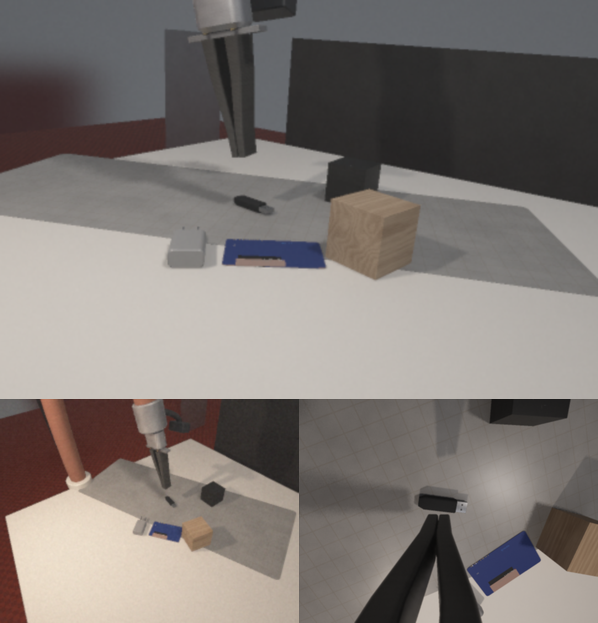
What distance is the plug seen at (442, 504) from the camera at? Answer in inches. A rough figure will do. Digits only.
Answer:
8
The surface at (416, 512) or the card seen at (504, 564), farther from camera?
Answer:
card seen at (504, 564)
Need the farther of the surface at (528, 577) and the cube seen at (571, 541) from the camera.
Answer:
surface at (528, 577)
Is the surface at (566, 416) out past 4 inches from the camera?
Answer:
Yep
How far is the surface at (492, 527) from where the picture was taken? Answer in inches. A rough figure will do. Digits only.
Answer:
9
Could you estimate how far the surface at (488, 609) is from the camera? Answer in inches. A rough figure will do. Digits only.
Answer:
10
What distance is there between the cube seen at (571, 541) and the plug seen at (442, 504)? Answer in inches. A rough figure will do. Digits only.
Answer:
5
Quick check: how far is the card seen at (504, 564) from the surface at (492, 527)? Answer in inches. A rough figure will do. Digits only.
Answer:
2
